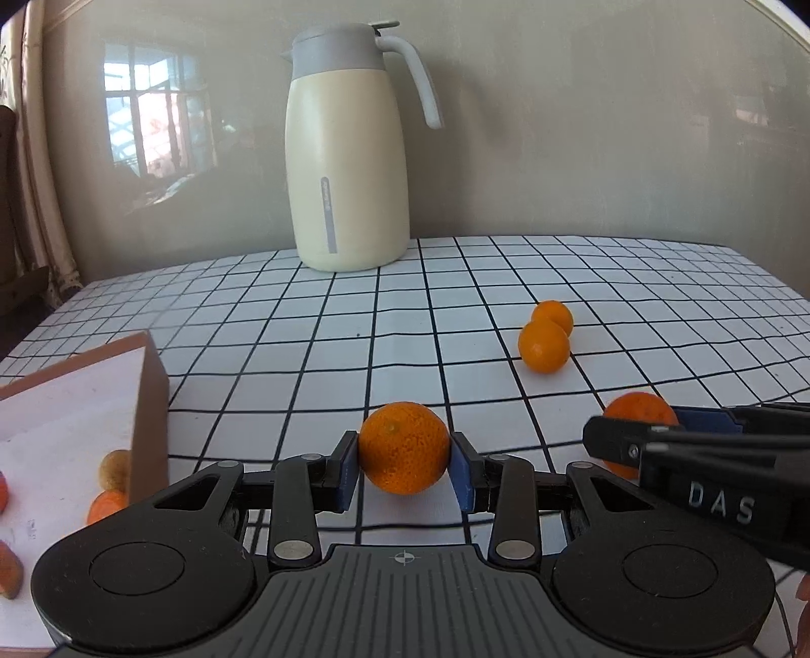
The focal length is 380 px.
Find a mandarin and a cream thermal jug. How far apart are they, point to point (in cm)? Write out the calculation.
Mandarin: at (405, 449), depth: about 13.2 cm
Cream thermal jug: at (346, 162), depth: about 33.5 cm
Offset across the image: about 22.6 cm
Depth offset = 33.5 - 13.2 = 20.3 cm
Distance = sqrt(offset across the image^2 + depth offset^2) = sqrt(22.6^2 + 20.3^2) = 30.4 cm
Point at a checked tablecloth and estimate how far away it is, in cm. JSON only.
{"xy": [314, 324], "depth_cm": 31.0}
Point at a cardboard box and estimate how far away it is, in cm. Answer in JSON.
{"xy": [146, 404], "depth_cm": 17.4}
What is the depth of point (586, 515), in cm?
6.8
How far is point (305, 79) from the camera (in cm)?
29.7
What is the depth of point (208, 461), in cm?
18.6
